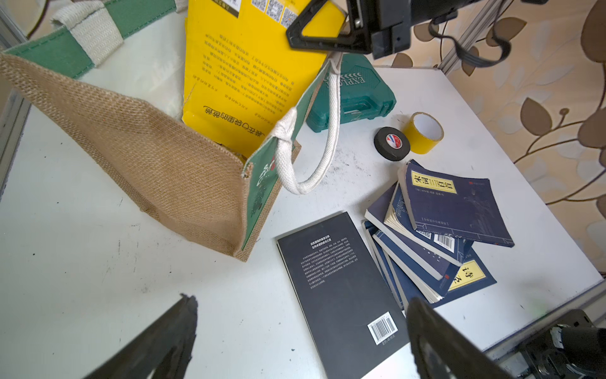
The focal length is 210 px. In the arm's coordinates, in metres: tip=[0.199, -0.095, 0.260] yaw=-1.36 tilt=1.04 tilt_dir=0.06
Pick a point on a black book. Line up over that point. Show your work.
Black book: pixel (354, 317)
Where the gripper would land: (260, 321)
Error right in the image ~ 0.141 m
Error up in the image ~ 0.005 m
Image right, in the arm's axes = (cos(yaw), sin(yaw)) = (cos(-1.36), sin(-1.36)) = (0.209, -0.978)
Image up, in the arm's axes = (-sin(yaw), cos(yaw)) = (0.978, 0.209)
Move = error right * image right + error up * image up = 0.141 * (0.209, -0.978) + 0.005 * (0.978, 0.209) = (0.034, -0.137) m
Goal = tip + move = (0.199, -0.095) + (0.034, -0.137) = (0.233, -0.232) m
Distance to move = sqrt(0.034**2 + (-0.137)**2) = 0.141 m
Lined up before moving (within 0.02 m)? 0.141 >= 0.02, so no
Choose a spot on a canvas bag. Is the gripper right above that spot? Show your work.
Canvas bag: pixel (209, 195)
Where the gripper would land: (260, 321)
Error right in the image ~ -0.063 m
Error up in the image ~ 0.081 m
Image right, in the arm's axes = (cos(yaw), sin(yaw)) = (cos(-1.36), sin(-1.36)) = (0.209, -0.978)
Image up, in the arm's axes = (-sin(yaw), cos(yaw)) = (0.978, 0.209)
Move = error right * image right + error up * image up = -0.063 * (0.209, -0.978) + 0.081 * (0.978, 0.209) = (0.066, 0.079) m
Goal = tip + move = (0.199, -0.095) + (0.066, 0.079) = (0.265, -0.016) m
Distance to move = sqrt(0.066**2 + 0.079**2) = 0.103 m
Lined up (within 0.02 m)? 0.103 >= 0.02, so no
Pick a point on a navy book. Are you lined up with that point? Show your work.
Navy book: pixel (451, 204)
Where the gripper would land: (260, 321)
Error right in the image ~ 0.322 m
Error up in the image ~ 0.171 m
Image right, in the arm's axes = (cos(yaw), sin(yaw)) = (cos(-1.36), sin(-1.36)) = (0.209, -0.978)
Image up, in the arm's axes = (-sin(yaw), cos(yaw)) = (0.978, 0.209)
Move = error right * image right + error up * image up = 0.322 * (0.209, -0.978) + 0.171 * (0.978, 0.209) = (0.235, -0.279) m
Goal = tip + move = (0.199, -0.095) + (0.235, -0.279) = (0.434, -0.374) m
Distance to move = sqrt(0.235**2 + (-0.279)**2) = 0.365 m
Lined up (within 0.02 m)? 0.365 >= 0.02, so no
